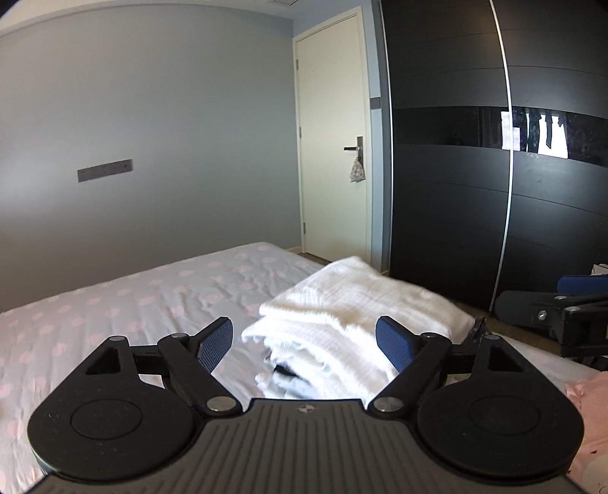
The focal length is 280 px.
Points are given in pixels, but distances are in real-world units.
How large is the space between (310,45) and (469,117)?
5.291 ft

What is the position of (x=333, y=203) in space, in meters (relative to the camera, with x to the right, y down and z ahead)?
(0.250, -0.464, 2.382)

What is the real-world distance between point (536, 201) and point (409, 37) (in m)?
1.344

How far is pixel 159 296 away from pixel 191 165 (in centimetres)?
135.9

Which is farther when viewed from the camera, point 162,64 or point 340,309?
point 162,64

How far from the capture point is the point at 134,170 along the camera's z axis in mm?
1741

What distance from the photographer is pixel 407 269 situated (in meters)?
2.009

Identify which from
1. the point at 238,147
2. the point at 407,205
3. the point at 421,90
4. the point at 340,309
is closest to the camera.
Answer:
the point at 340,309

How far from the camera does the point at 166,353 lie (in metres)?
0.086

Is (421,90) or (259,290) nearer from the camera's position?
(259,290)

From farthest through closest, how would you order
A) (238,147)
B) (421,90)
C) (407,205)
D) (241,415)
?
1. (238,147)
2. (407,205)
3. (421,90)
4. (241,415)

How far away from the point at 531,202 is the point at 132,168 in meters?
2.592

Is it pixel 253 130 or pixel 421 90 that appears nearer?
pixel 421 90

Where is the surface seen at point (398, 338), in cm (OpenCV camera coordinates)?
(4.3, 3.6, 11.9)

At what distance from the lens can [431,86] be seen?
1.434 m

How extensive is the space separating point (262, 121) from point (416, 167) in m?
1.374

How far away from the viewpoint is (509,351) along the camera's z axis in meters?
0.077

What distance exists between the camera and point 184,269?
4.232 ft

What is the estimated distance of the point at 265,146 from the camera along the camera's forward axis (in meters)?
2.336

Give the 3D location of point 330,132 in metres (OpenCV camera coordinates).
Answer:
(0.220, -1.037, 2.181)

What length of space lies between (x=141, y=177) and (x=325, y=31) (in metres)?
1.955

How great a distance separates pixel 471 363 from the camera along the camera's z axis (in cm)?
8.7

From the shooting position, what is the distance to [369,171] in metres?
1.985
